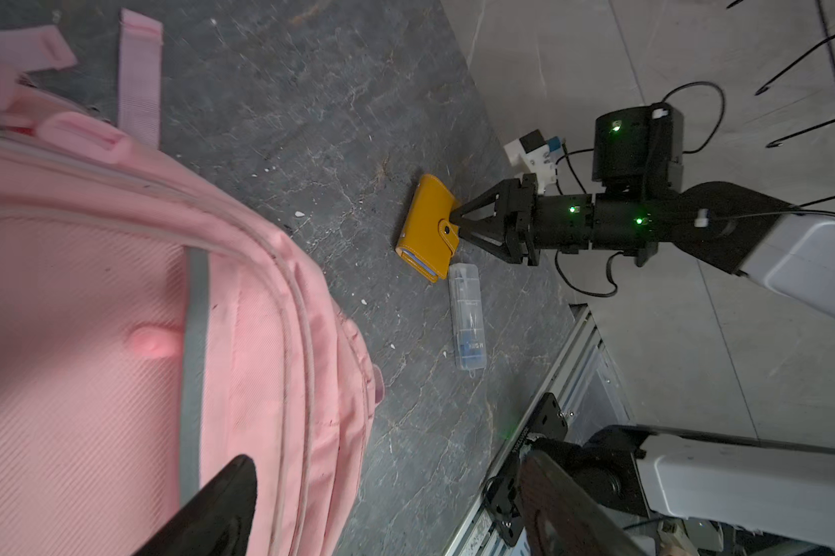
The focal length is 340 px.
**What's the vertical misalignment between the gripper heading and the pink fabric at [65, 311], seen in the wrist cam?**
Up 0.6 in.

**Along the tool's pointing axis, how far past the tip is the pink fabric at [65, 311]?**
2.5 in.

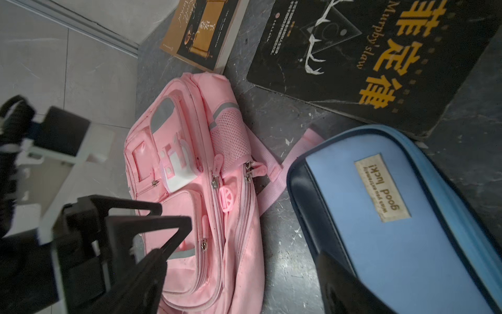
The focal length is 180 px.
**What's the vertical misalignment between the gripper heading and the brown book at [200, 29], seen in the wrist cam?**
Up 5.6 in.

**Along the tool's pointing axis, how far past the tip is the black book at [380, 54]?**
4.9 in.

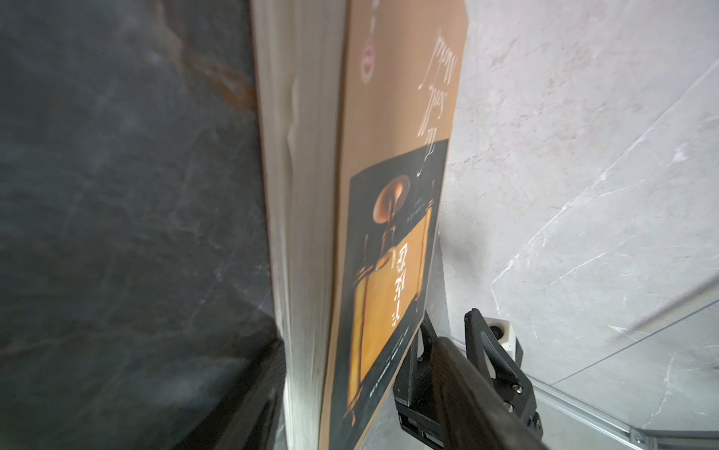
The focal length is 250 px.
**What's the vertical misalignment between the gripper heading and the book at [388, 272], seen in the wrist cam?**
Up 0.4 in.

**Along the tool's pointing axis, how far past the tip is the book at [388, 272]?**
1.4 in.

